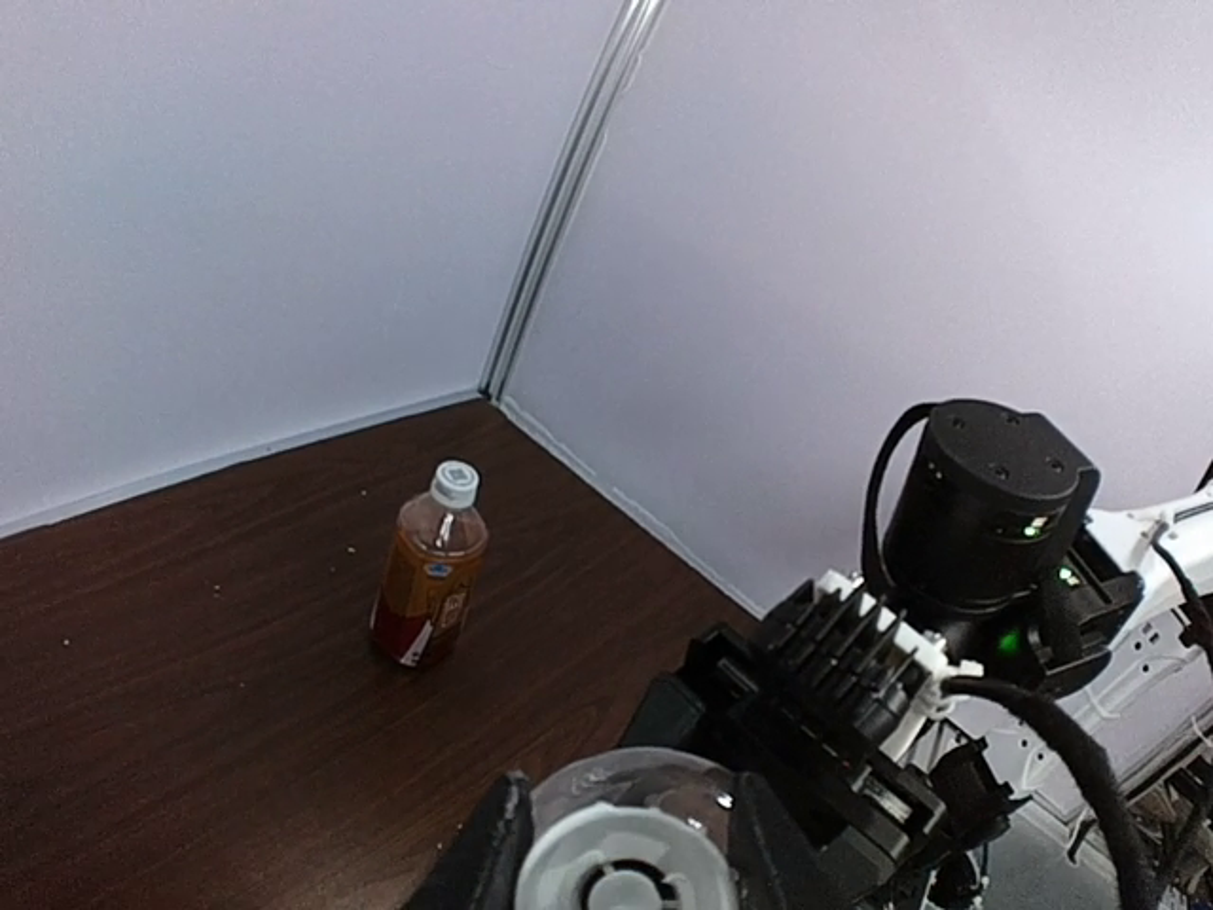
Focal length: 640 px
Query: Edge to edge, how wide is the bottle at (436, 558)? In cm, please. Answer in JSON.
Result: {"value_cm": 6.5}
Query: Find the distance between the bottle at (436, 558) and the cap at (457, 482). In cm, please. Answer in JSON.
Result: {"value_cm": 5.6}
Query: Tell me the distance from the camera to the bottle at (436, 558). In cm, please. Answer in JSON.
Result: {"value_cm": 42.6}
